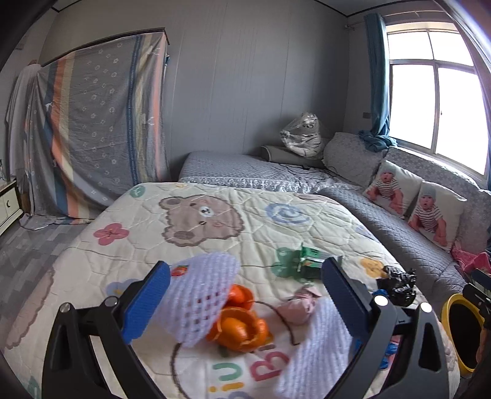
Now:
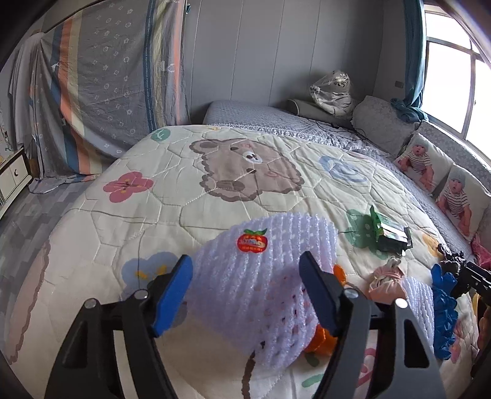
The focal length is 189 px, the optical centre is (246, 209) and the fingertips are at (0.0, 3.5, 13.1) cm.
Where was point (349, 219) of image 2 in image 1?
[278, 255]
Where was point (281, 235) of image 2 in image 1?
[196, 266]
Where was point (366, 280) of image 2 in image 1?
[282, 300]
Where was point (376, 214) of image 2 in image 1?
[304, 248]
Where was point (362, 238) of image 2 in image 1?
[288, 269]
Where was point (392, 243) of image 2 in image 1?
[318, 271]
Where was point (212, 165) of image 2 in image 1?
[173, 219]
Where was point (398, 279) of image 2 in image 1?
[306, 298]
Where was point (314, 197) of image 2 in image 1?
[249, 241]
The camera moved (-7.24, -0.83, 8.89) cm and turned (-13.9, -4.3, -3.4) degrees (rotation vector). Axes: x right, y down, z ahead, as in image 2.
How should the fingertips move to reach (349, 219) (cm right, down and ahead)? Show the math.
Same point in image 1: (278, 255)
Lens distortion: too large to triangulate
Estimated depth ~ 25.0 cm
Right of the camera ~ 15.4 cm
Down from the camera ~ 1.5 cm
Offset = (right, down, depth) - fingertips = (15.4, 1.5, 25.0) - (0.0, 3.5, 13.1) = (15.4, -2.0, 11.9) cm
Between the fingers? no
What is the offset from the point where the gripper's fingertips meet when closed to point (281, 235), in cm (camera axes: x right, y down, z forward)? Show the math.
Same point in image 1: (196, 266)
Lens distortion: too large to triangulate
Estimated depth ~ 13.7 cm
Right of the camera = (x - centre x) * depth / focal length = (281 - 246) * 13.7 / 189 = 2.5 cm
Down from the camera = (y - centre y) * depth / focal length = (235 - 209) * 13.7 / 189 = 1.9 cm
Offset = (right, down, depth) - fingertips = (2.5, 1.9, 13.7) - (0.0, 3.5, 13.1) = (2.5, -1.6, 0.6) cm
Between the fingers? maybe
